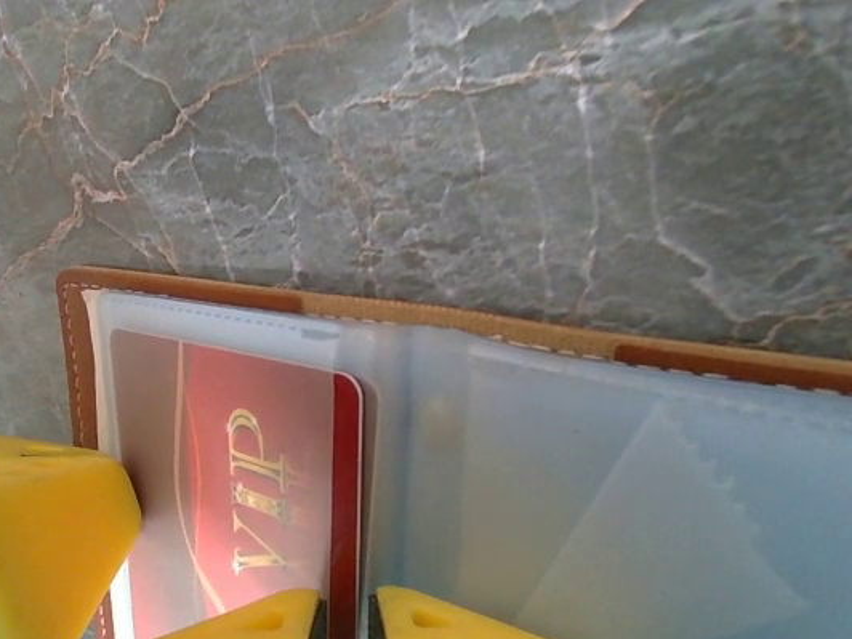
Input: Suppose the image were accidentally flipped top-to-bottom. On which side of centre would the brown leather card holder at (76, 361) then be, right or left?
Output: left
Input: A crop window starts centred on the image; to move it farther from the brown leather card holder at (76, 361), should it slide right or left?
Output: right
